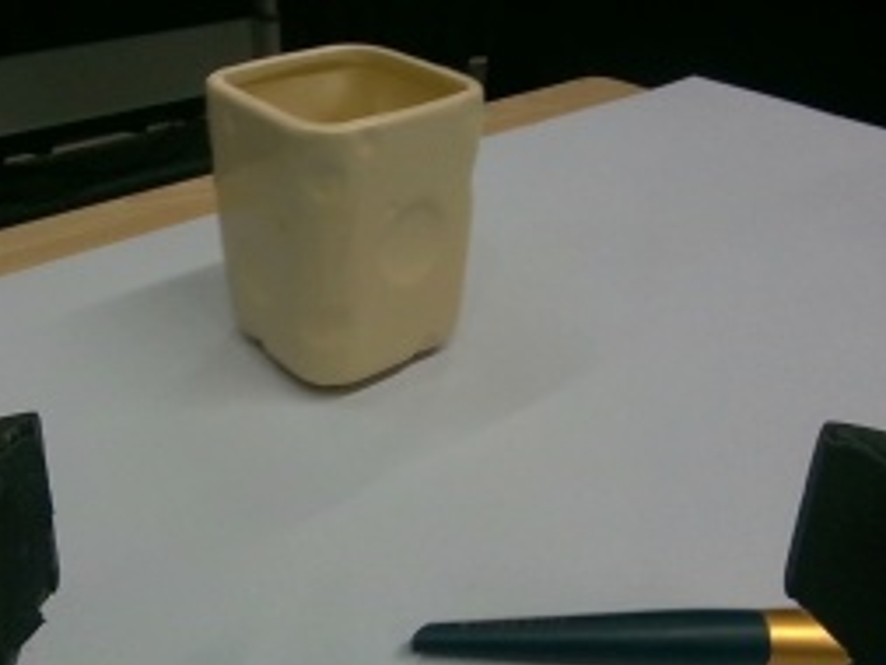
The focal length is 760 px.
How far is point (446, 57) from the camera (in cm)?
263.3
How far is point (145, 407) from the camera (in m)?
0.310
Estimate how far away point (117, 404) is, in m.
0.312
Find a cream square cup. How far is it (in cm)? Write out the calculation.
Position in the image: (330, 274)
Endpoints: (218, 215), (471, 215)
Apparent size = 471 - 218 = 253 px
Actual size ~ 9.9 cm
Depth = focal length * actual size / apparent size = 760 * 9.9 / 253 = 29.7 cm
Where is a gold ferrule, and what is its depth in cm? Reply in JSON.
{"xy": [807, 649], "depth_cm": 20.9}
